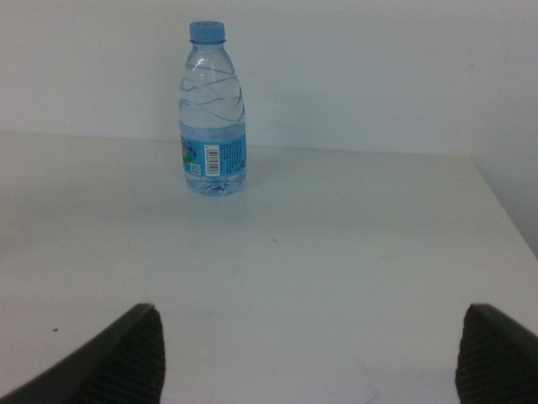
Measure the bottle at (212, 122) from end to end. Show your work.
Actual size ≈ 16.8 cm
Edges: (208, 21), (215, 194)
Size in pixels = √((215 − 208)² + (194 − 21)²) = 173 px
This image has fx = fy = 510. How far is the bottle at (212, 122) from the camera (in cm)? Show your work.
Distance = focal length × actual size / size in pixels = 510 × 16.8 / 173 = 49.5 cm
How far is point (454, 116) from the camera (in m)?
0.629
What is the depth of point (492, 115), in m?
0.626
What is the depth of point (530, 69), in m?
0.596
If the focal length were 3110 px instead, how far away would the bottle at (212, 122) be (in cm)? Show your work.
Distance = focal length × actual size / size in pixels = 3110 × 16.8 / 173 = 302.0 cm
